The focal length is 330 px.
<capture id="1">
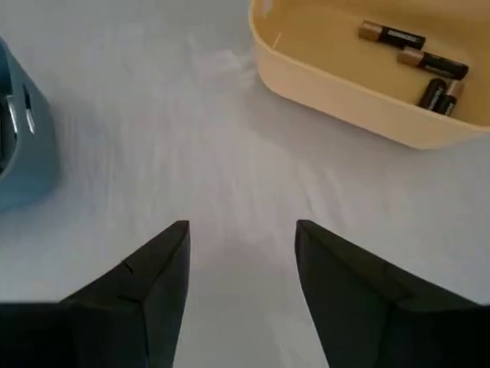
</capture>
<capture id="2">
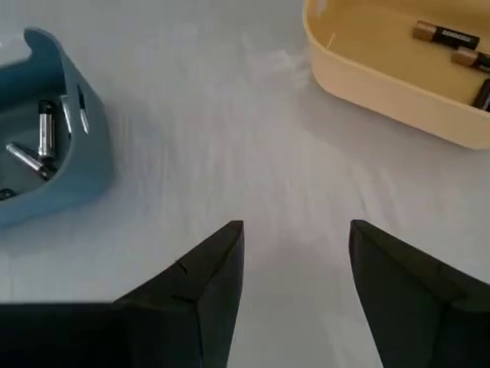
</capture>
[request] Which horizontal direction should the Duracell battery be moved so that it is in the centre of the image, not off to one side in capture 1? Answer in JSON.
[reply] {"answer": "left"}
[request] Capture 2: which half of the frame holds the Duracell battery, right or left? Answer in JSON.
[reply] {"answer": "right"}
